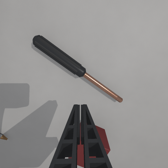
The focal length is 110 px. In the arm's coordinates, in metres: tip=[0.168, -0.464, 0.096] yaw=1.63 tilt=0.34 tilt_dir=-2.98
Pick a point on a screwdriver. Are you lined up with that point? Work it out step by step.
Screwdriver: at (69, 63)
Spot straight below the gripper: (81, 86)
Error right in the image ≈ -0.015 m
Error up in the image ≈ 0.034 m
Image right, in the arm's axes = (cos(yaw), sin(yaw)) = (cos(1.63), sin(1.63)) = (-0.059, 0.998)
Image up, in the arm's axes = (-sin(yaw), cos(yaw)) = (-0.998, -0.059)
Move = error right · image right + error up · image up = -0.015 · (-0.059, 0.998) + 0.034 · (-0.998, -0.059) = (-0.033, -0.017) m
Target = tip + move = (0.168, -0.464) + (-0.033, -0.017) = (0.135, -0.481) m
Length of the move = √((-0.033)² + (-0.017)²) = 0.037 m
Lined up (within 0.02 m)? 0.037 ≥ 0.02, so no
